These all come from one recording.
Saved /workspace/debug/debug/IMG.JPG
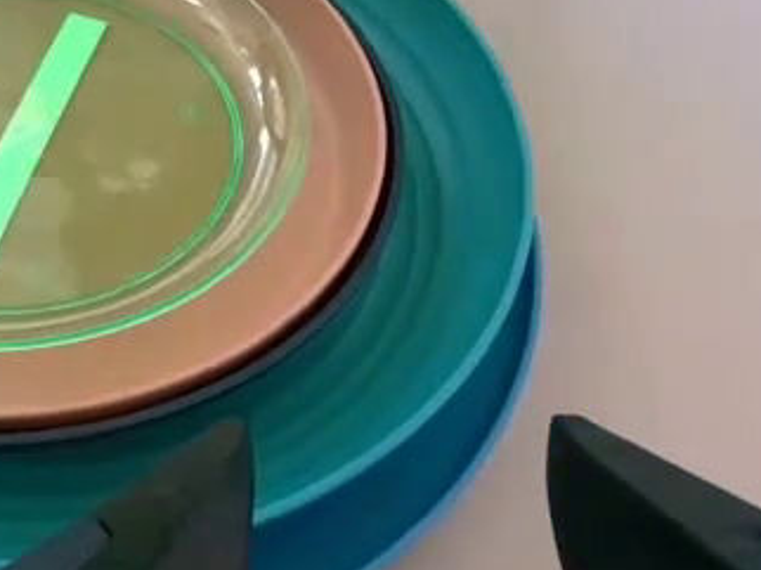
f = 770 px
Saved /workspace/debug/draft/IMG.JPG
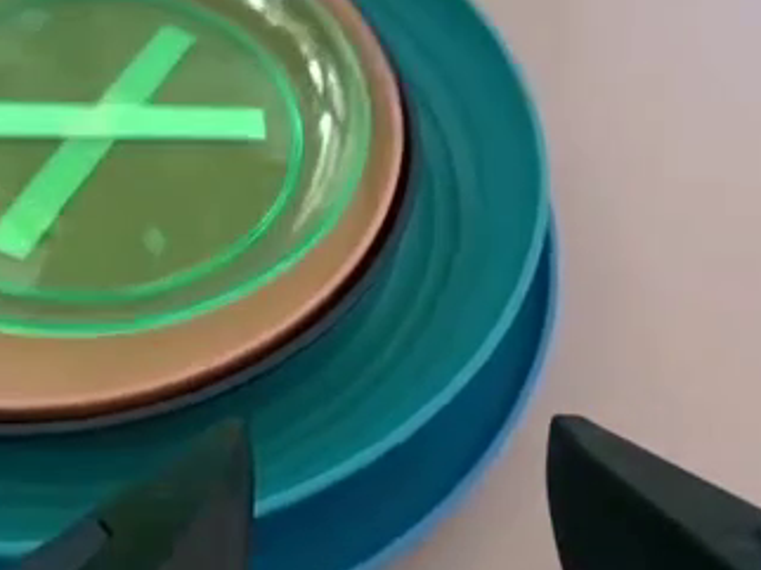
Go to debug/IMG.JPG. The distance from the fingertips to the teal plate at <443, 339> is 8.6 cm.
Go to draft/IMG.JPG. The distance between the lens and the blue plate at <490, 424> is 19.3 cm.
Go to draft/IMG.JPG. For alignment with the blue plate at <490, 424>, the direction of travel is right.
